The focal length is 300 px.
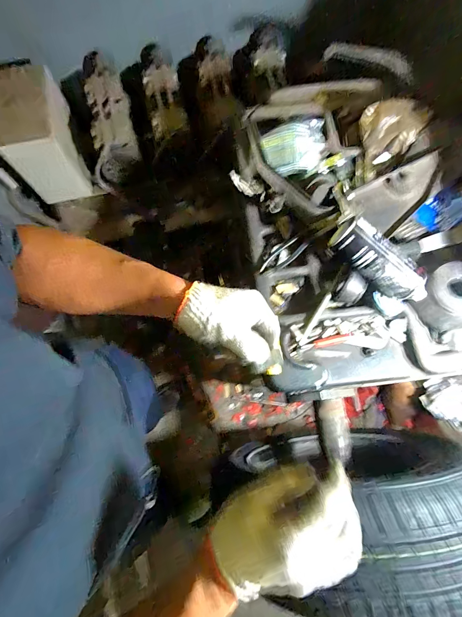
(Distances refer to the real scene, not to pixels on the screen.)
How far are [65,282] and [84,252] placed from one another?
0.128 feet

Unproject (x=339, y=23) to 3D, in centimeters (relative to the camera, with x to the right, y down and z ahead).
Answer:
(32.5, -85.4, 89.8)

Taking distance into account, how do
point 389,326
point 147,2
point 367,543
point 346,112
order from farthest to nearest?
point 147,2 → point 346,112 → point 389,326 → point 367,543

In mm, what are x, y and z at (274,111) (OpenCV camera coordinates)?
(100, -449, 684)

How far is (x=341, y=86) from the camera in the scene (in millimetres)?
705

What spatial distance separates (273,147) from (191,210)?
0.581 meters

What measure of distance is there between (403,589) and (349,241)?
47.1cm

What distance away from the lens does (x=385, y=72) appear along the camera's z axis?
2.160 ft

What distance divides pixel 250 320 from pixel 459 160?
0.595 meters

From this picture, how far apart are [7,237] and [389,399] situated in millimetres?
1326

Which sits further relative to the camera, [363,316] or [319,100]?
[319,100]

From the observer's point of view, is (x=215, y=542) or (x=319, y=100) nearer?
(x=215, y=542)

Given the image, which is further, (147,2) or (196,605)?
(147,2)

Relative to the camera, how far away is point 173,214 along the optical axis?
1.165m

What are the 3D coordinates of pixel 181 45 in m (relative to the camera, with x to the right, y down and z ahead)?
(-0.165, -0.882, 1.003)

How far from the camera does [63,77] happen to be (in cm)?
95.1

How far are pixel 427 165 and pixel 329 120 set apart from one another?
0.230m

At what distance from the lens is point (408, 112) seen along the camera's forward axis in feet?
1.964

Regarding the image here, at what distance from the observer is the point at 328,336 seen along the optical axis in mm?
557

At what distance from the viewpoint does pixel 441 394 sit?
0.994 m

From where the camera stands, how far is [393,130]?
0.597 metres

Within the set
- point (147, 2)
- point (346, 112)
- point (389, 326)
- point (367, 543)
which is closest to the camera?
point (367, 543)

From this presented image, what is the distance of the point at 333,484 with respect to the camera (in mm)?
261
